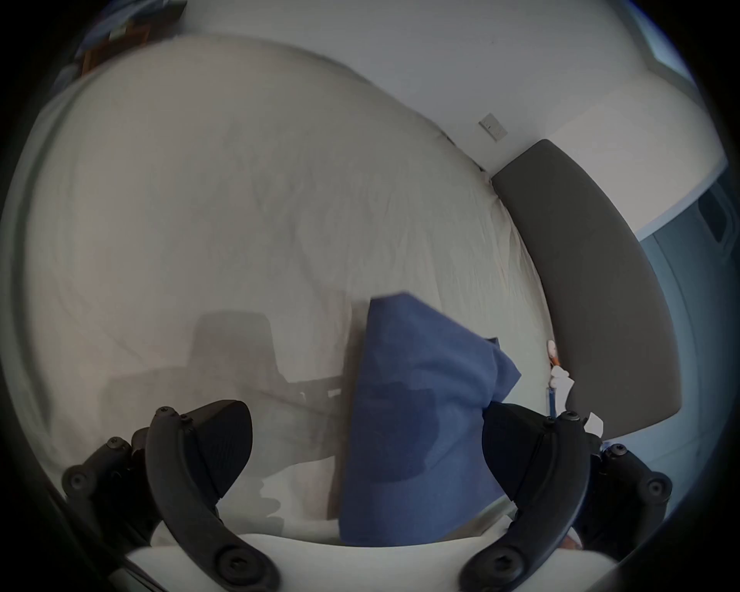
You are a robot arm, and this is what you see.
point (444, 308) depth (from camera): 10.3 inches
point (264, 210) distance from viewpoint: 6.6 inches
real distance point (341, 410) to point (282, 347): 2.4 inches
point (348, 399) distance from viewpoint: 5.9 inches
point (364, 168) depth from viewpoint: 11.4 inches
point (341, 410) z-depth: 5.6 inches
point (282, 347) depth estimate: 5.4 inches
